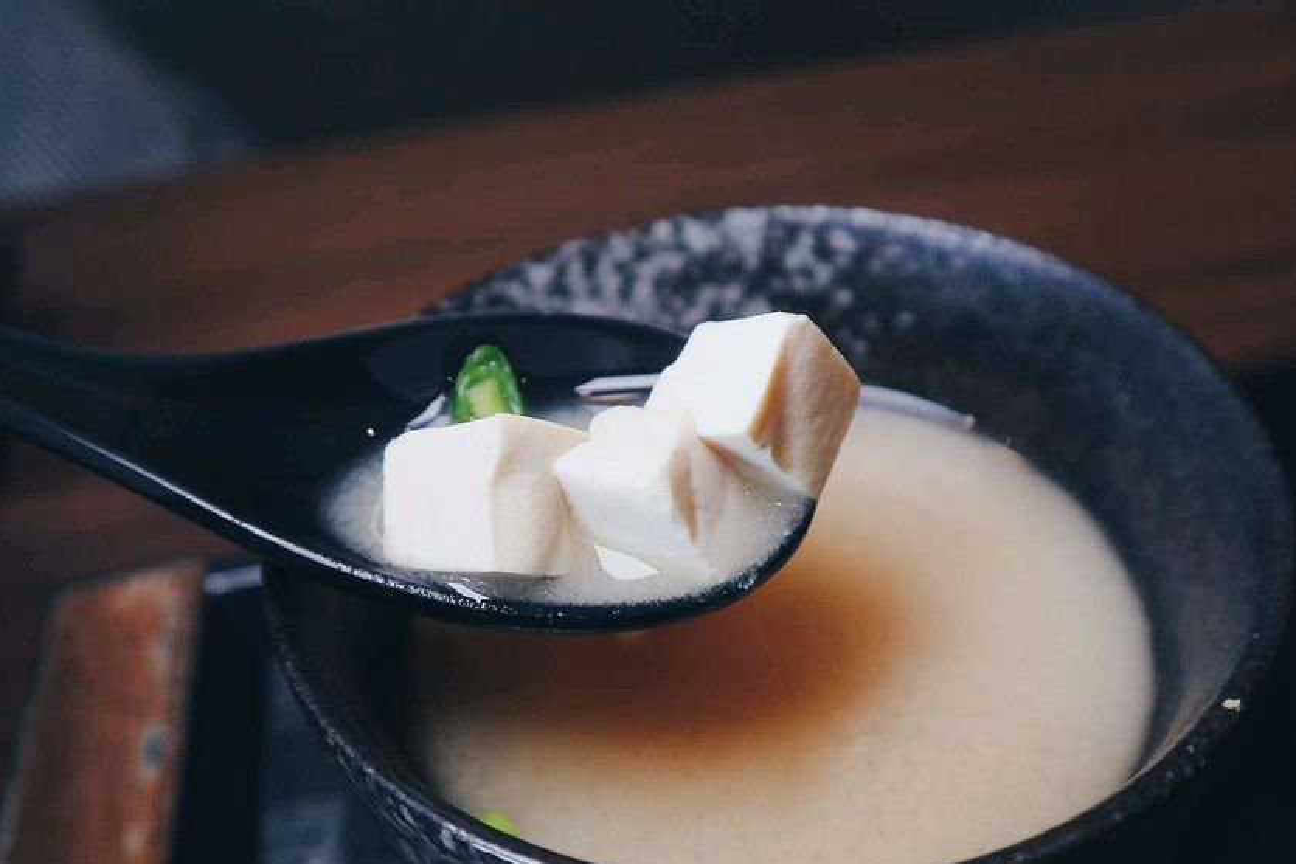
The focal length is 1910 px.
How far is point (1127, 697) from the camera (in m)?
0.223
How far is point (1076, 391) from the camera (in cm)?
23.6
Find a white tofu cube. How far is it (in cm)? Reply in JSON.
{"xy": [764, 396], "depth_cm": 19.5}
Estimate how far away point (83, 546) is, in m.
0.281
